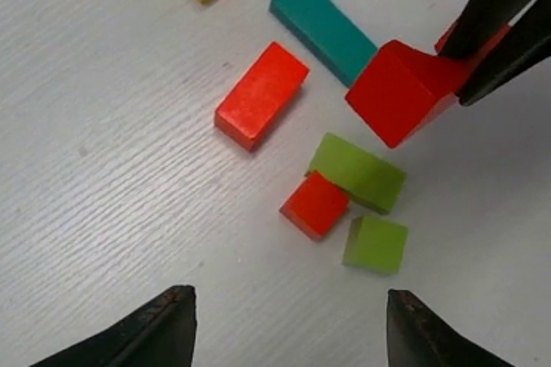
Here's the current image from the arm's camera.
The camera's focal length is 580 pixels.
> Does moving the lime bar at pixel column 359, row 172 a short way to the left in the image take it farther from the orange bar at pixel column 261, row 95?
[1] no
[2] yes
1
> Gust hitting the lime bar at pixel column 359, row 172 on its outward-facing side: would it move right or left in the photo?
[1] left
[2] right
1
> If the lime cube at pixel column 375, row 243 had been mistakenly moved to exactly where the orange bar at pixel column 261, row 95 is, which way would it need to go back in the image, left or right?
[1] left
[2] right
2
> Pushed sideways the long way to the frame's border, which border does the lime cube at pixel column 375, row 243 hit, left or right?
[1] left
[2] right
1
